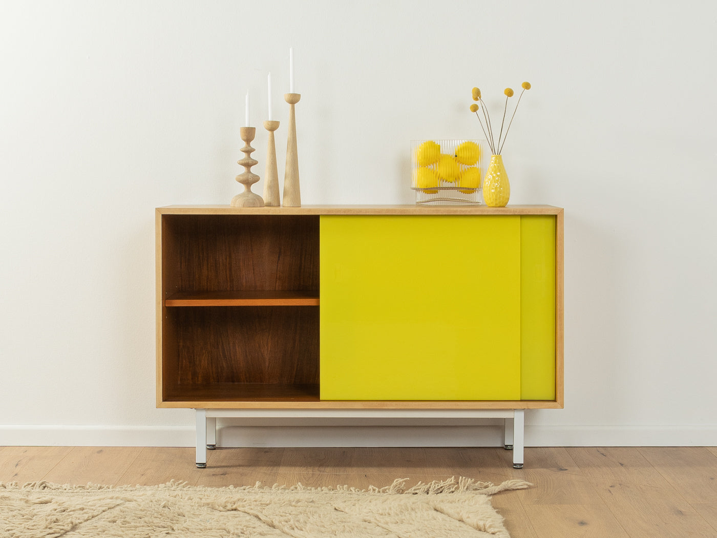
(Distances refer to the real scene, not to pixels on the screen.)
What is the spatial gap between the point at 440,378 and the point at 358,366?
28cm

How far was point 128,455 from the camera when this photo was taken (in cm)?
231

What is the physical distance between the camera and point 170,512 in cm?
181

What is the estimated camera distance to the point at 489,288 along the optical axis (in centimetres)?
207

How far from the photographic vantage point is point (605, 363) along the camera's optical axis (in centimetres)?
240

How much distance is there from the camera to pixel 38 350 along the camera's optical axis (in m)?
2.40

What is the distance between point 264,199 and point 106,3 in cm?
96

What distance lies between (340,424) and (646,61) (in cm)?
178

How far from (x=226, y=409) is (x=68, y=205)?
996 millimetres

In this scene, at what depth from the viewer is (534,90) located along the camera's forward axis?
2336 millimetres

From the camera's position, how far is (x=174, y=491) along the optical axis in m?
1.96

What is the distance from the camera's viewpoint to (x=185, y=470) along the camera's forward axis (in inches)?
85.5

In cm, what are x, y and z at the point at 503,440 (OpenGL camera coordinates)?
(56, -66, -240)

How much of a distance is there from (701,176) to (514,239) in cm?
87

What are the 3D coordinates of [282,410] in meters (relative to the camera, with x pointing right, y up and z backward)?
(-0.26, -0.48, -2.14)

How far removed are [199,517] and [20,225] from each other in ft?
4.42

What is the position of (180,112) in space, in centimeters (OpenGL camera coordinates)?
(-67, 59, -235)

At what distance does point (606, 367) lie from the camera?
240 centimetres
